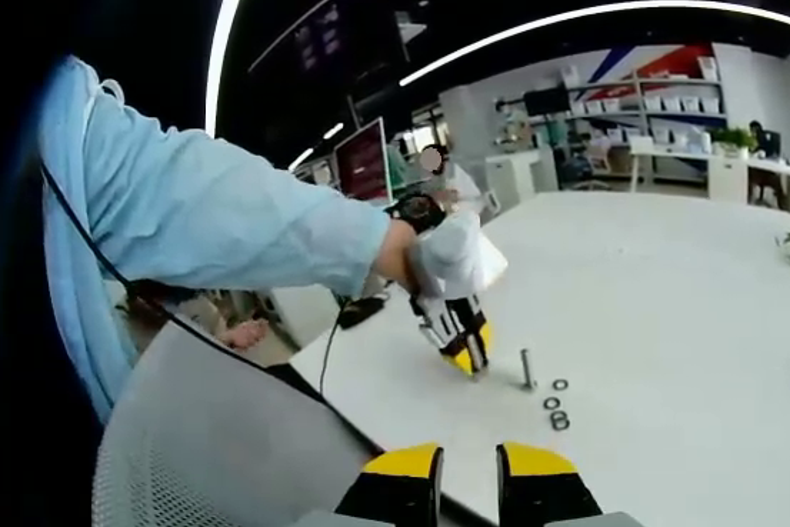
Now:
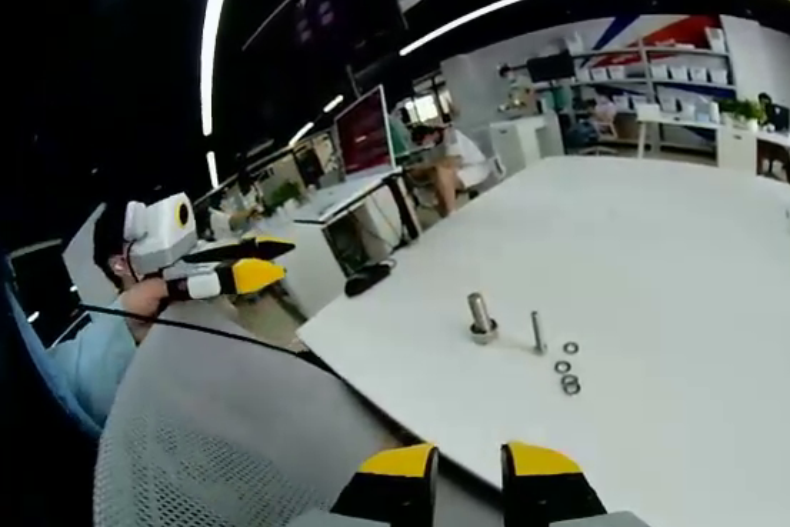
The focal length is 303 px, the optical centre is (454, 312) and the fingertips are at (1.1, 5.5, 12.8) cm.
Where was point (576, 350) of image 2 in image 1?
[565, 386]
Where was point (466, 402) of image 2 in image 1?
[458, 438]
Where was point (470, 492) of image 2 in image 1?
out of view
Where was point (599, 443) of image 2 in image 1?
[588, 476]
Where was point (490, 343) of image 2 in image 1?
[481, 380]
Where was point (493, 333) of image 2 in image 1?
[484, 370]
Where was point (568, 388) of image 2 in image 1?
[557, 424]
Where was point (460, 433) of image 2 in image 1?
[456, 471]
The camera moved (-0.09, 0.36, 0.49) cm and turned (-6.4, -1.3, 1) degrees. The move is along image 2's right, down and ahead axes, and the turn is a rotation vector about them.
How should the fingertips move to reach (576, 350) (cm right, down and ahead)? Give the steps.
Same point in image 1: (565, 386)
Lens distortion: small
Corrected for the turn = (565, 386) rotated by (6.4, 1.3, -1) degrees = (571, 349)
Shift in x = 571 - 576 = -5 px, too small to triangulate
Estimated depth ≈ 33.4 cm
Right of the camera ≈ 14.3 cm
Down from the camera ≈ 4.5 cm
Offset = (right, down, depth) - fingertips = (14.3, 4.5, 33.4) - (1.1, 5.5, 12.8) = (13.2, -1.0, 20.6) cm
Is that point where the fingertips would close? no
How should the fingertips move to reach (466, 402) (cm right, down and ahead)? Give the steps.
Same point in image 1: (458, 438)
Lens distortion: small
Corrected for the turn = (458, 438) rotated by (6.4, 1.3, -1) degrees = (466, 400)
Shift in y = 400 - 402 = -2 px, too small to triangulate
Estimated depth ≈ 32.7 cm
Right of the camera ≈ 1.3 cm
Down from the camera ≈ 10.0 cm
Offset = (right, down, depth) - fingertips = (1.3, 10.0, 32.7) - (1.1, 5.5, 12.8) = (0.2, 4.5, 19.9) cm
Is that point where the fingertips would close? no
